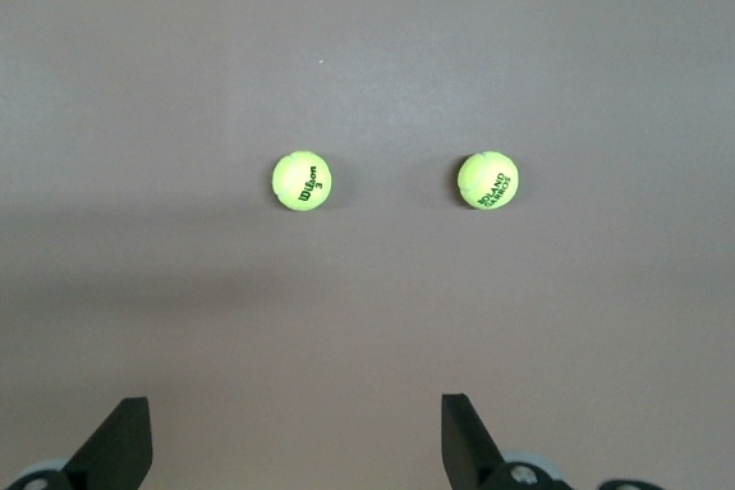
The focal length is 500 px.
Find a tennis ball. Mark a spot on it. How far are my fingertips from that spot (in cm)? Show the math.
Where the fingertips would meet: at (296, 403), depth ≈ 16.4 cm
Tennis ball: at (302, 177), depth ≈ 53.5 cm
Forward = object depth - fingertip depth = 53.5 - 16.4 = 37.1 cm
Right of the fingertips ≈ -1.8 cm
Down from the fingertips ≈ -10.9 cm
Straight-line distance = sqrt(forward^2 + right^2 + down^2) = sqrt(37.1^2 + (-1.8)^2 + (-10.9)^2) = 38.7 cm
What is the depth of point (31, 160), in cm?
58.2
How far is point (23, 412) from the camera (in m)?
0.631
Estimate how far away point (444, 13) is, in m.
0.581
